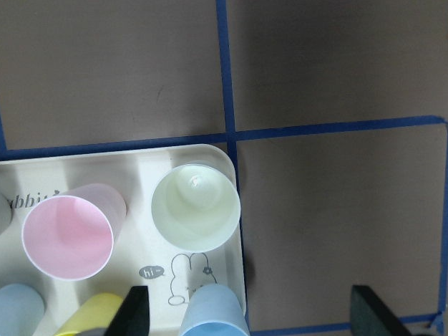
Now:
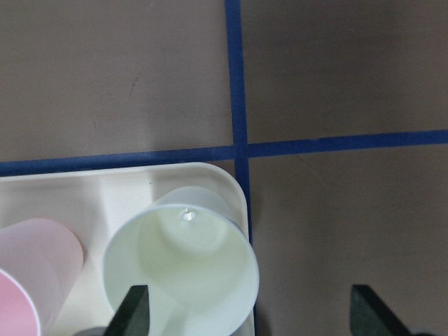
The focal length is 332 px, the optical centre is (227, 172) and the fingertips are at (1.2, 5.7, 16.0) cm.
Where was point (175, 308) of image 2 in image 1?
[191, 235]
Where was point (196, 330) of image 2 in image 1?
[204, 245]
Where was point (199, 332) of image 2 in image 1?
[206, 246]
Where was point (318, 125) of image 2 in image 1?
[282, 118]
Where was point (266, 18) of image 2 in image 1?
[246, 48]
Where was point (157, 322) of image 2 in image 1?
[181, 241]
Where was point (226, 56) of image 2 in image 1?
[220, 73]
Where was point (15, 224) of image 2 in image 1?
[82, 186]
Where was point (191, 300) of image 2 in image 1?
[201, 231]
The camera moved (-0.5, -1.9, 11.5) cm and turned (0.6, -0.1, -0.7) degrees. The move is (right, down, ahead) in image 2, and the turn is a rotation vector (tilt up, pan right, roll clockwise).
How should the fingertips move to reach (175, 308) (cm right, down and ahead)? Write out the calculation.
Match in image 1: (191, 235)
Lens distortion: small
Corrected for the turn = (191, 235) rotated by (-0.6, 0.1, 0.7) degrees = (191, 238)
Disparity in y = 238 - 308 = -70 px
Pixels from centre = 238 - 172 = 66 px
Depth = (focal length * move down - pixels from centre * move ahead) / disparity = (332 * (-1.9) - 66 * 11.5) / (-70) = (-630.8 - 759) / (-70) = -1389.8 / (-70) = 19.9 cm
Right of the camera = (x - centre x) * depth / focal length = (175 - 227) * 19.9 / 332 = -3.1 cm
Down from the camera = (y - centre y) * depth / focal length = (308 - 172) * 19.9 / 332 = 8.2 cm
Offset = (right, down, depth) - fingertips = (-3.1, 8.2, 19.9) - (1.2, 5.7, 16.0) = (-4.3, 2.5, 3.9) cm
Between the fingers? no
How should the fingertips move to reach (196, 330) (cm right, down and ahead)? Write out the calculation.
Match in image 1: (204, 245)
Lens distortion: small
Corrected for the turn = (204, 245) rotated by (-0.6, 0.1, 0.7) degrees = (204, 248)
Disparity in y = 248 - 330 = -82 px
Pixels from centre = 248 - 172 = 76 px
Depth = (focal length * move down - pixels from centre * move ahead) / disparity = (332 * (-1.9) - 76 * 11.5) / (-82) = (-630.8 - 874) / (-82) = -1504.8 / (-82) = 18.4 cm
Right of the camera = (x - centre x) * depth / focal length = (196 - 227) * 18.4 / 332 = -1.7 cm
Down from the camera = (y - centre y) * depth / focal length = (330 - 172) * 18.4 / 332 = 8.8 cm
Offset = (right, down, depth) - fingertips = (-1.7, 8.8, 18.4) - (1.2, 5.7, 16.0) = (-2.9, 3.1, 2.4) cm
Between the fingers? no
